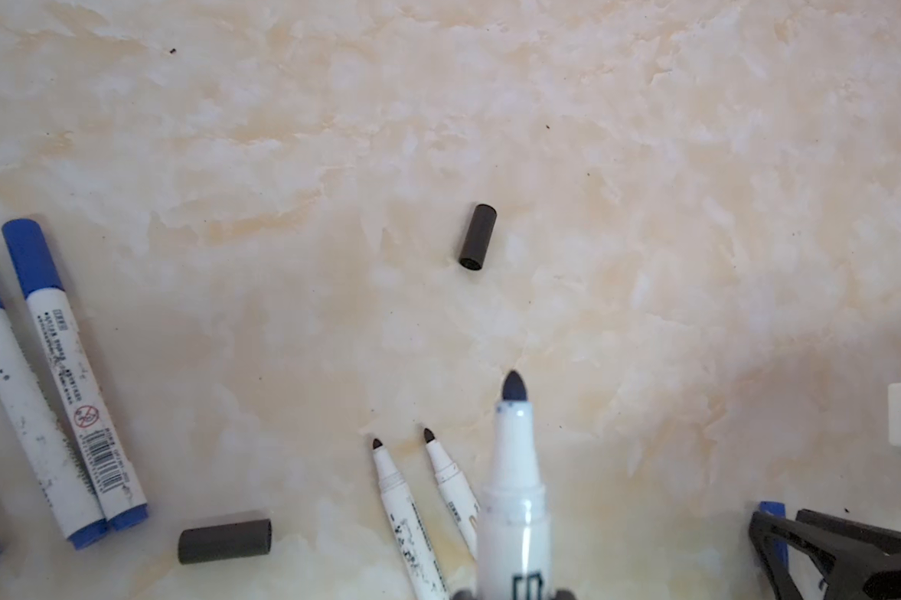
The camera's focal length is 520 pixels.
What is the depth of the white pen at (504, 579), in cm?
8.7
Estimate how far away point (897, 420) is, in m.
0.213
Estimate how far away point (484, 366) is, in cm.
28.0
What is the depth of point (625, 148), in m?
0.347
